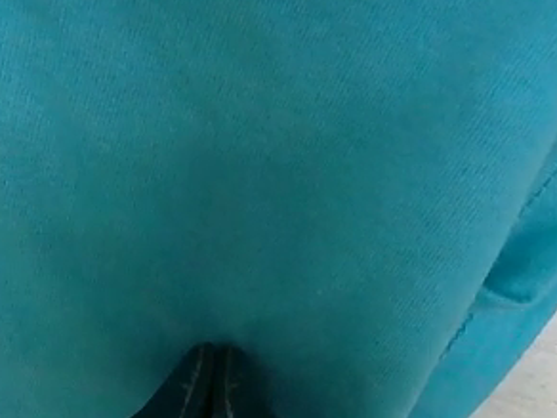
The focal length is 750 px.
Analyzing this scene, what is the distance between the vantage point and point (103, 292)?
0.468 ft

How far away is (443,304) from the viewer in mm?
134

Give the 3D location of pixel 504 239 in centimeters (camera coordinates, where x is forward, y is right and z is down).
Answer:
(13.3, 4.0, 0.6)

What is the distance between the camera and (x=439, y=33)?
0.121 metres

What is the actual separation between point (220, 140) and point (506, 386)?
0.082 meters

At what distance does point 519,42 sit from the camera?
12.0cm

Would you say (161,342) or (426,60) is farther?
(161,342)

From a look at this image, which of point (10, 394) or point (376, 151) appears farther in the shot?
point (10, 394)

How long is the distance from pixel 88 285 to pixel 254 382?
1.48 inches

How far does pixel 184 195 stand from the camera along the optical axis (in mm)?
135

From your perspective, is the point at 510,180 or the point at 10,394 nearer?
the point at 510,180

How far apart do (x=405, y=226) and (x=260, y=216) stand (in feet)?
0.084

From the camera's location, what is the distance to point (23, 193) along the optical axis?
0.446 feet

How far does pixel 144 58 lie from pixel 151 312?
4.8 cm

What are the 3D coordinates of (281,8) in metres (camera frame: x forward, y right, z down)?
(0.122, 0.000, -0.031)

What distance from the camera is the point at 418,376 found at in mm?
140

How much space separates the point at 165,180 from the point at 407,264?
0.045 meters

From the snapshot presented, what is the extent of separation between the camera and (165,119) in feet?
0.427

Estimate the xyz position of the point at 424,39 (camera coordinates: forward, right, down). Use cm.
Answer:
(12.1, 2.3, -2.6)

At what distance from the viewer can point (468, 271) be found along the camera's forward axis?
0.434ft

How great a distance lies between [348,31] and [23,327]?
84 mm
